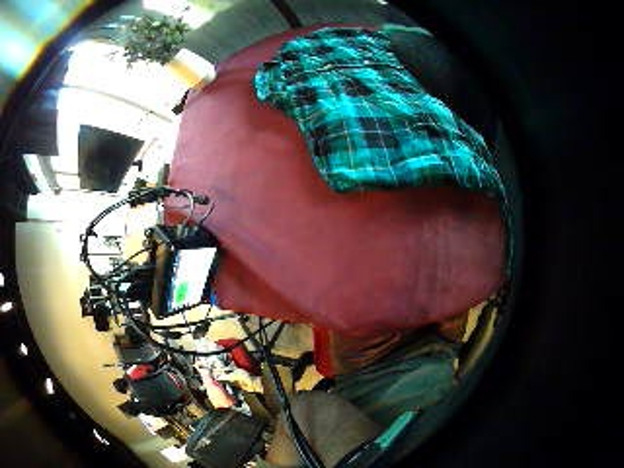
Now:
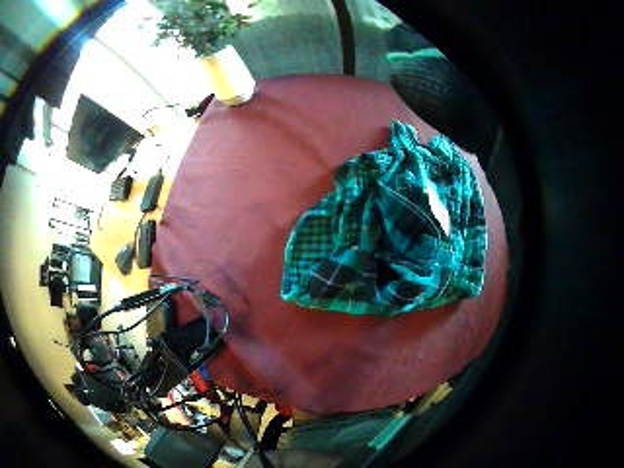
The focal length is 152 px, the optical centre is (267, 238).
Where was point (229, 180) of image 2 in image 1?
[211, 129]
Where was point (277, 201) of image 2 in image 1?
[245, 122]
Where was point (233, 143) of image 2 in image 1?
[210, 108]
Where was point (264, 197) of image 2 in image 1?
[235, 125]
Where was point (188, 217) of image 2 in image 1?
[187, 168]
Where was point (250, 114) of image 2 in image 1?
[219, 86]
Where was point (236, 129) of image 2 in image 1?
[212, 100]
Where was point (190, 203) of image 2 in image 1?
[187, 158]
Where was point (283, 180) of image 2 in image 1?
[246, 109]
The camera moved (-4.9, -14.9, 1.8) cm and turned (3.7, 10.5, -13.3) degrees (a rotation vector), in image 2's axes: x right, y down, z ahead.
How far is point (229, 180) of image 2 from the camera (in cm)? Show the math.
Match in image 1: (211, 129)
Lens distortion: too large to triangulate
Estimated depth ≈ 25.1 cm
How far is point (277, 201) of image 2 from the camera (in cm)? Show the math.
Match in image 1: (245, 122)
Lens distortion: too large to triangulate
Estimated depth ≈ 21.5 cm
